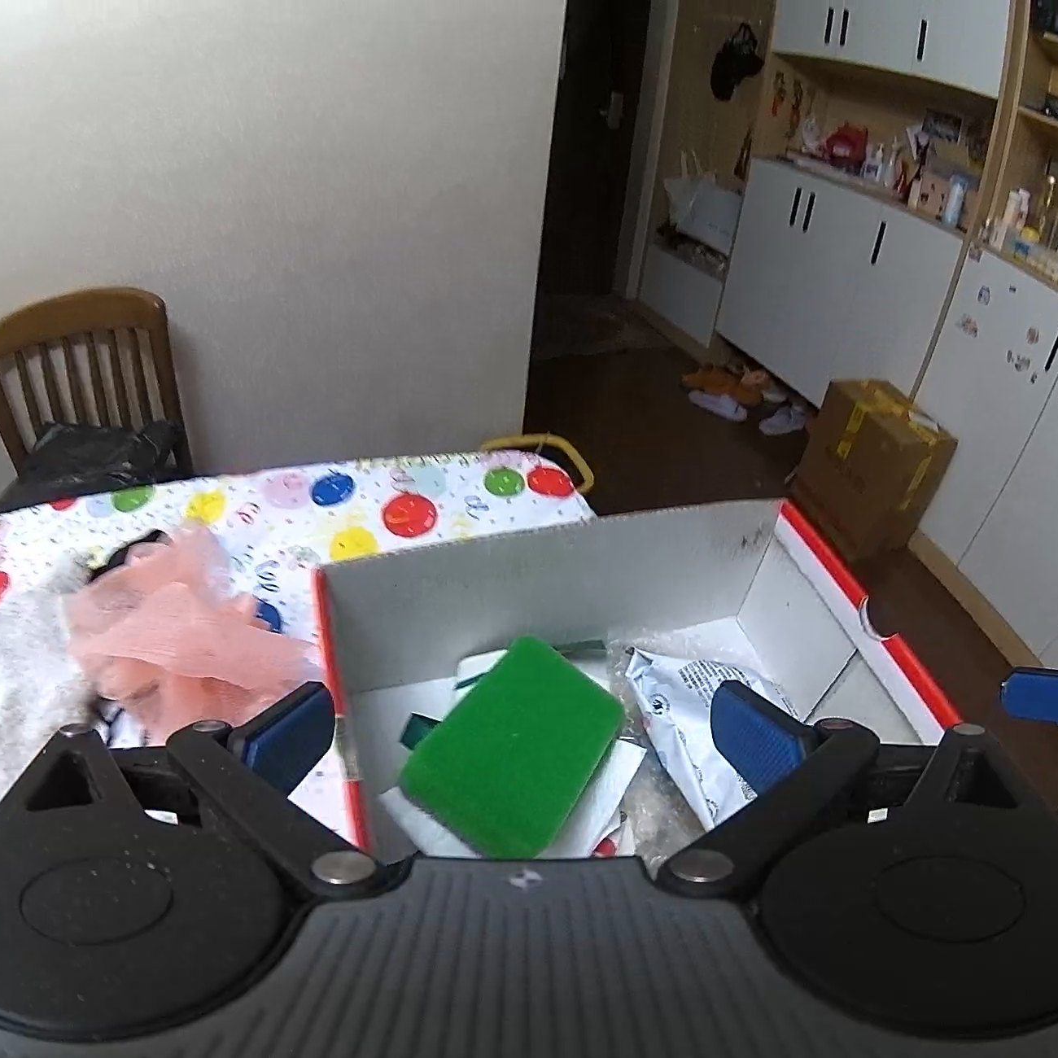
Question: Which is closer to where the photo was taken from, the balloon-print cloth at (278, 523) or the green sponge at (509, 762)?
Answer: That's the green sponge.

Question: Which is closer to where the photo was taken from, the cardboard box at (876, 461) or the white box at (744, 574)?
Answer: That's the white box.

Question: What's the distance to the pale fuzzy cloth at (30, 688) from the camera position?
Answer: The pale fuzzy cloth at (30, 688) sits about 30.5 centimetres away.

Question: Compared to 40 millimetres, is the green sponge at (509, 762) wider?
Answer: yep

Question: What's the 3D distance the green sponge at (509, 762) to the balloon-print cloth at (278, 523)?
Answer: Around 29.4 centimetres.

